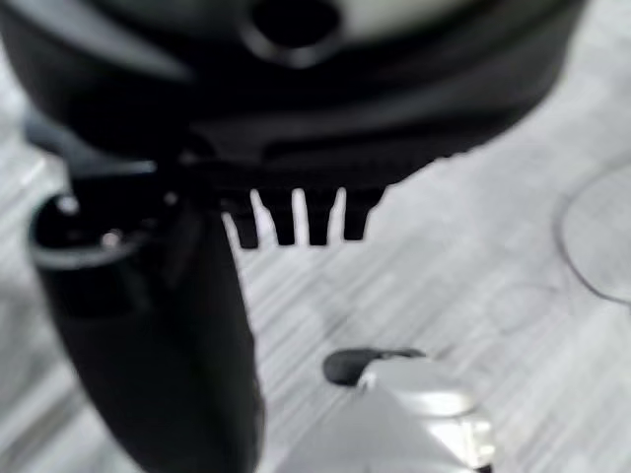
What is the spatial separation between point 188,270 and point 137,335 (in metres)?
0.019

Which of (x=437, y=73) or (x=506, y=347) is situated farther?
(x=506, y=347)

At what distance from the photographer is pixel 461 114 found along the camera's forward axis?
0.197 feet

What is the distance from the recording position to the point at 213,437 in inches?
3.58

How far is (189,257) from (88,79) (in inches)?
1.61

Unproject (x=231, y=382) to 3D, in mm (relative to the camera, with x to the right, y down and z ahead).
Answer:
(-26, 44, 94)

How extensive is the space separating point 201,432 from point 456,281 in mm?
587

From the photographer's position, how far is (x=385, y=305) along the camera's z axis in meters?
0.586

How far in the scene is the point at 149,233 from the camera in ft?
0.221

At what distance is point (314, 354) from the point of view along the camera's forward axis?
58.5 centimetres

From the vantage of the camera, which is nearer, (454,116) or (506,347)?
(454,116)

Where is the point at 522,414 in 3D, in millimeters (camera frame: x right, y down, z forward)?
(367, 296, 515)

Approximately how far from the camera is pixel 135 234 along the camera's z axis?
6.6 centimetres

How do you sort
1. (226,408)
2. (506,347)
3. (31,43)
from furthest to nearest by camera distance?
(506,347)
(226,408)
(31,43)

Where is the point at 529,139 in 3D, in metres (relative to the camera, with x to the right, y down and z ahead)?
(0.473, -0.232, 0.643)

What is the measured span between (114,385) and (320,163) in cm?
7.6

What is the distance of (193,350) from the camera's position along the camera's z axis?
0.081 m

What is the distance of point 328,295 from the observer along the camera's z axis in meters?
0.608

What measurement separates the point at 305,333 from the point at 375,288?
169mm

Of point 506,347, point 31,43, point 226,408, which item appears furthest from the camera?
point 506,347

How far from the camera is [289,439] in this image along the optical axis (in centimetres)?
55.5

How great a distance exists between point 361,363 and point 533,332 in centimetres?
32.5

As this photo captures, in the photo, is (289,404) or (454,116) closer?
(454,116)
